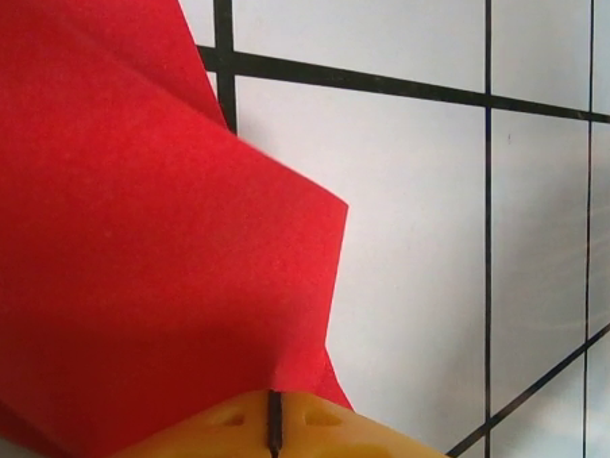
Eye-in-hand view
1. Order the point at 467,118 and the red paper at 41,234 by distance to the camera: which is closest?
The red paper at 41,234
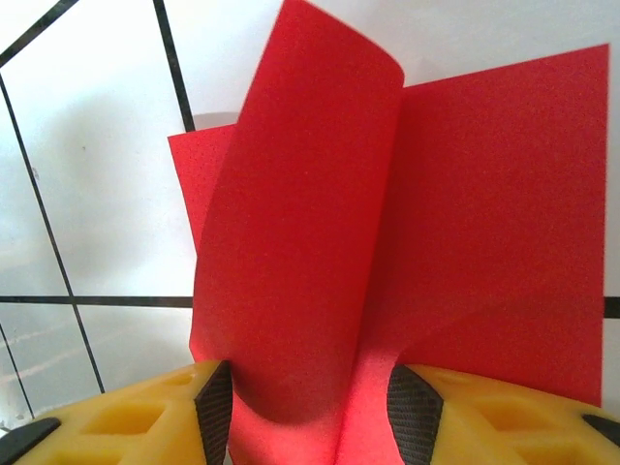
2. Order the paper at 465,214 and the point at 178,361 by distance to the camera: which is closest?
The paper at 465,214
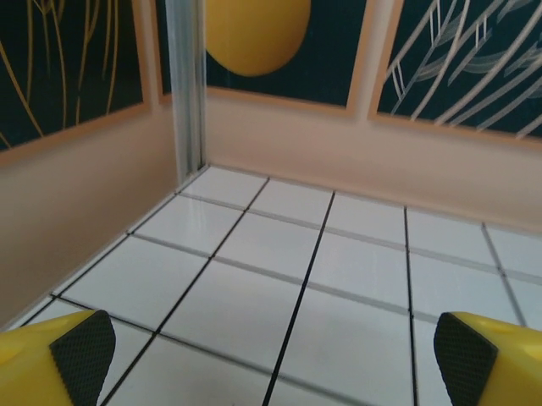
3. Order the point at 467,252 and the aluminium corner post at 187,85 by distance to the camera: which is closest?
The point at 467,252
